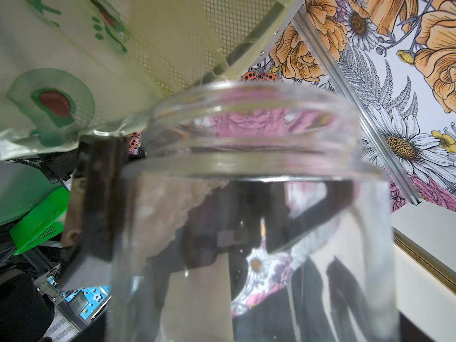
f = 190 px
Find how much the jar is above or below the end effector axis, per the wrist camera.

2.8cm up

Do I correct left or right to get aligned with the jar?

left

